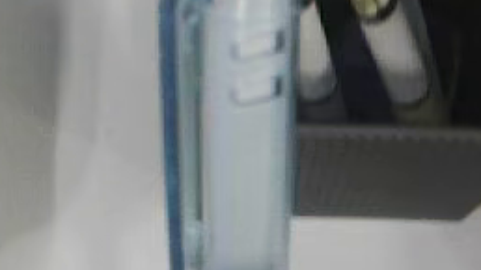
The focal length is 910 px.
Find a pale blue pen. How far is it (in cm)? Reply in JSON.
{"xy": [230, 0], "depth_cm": 9.5}
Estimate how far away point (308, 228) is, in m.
0.288
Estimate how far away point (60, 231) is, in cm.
29.0
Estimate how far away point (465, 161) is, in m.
0.208
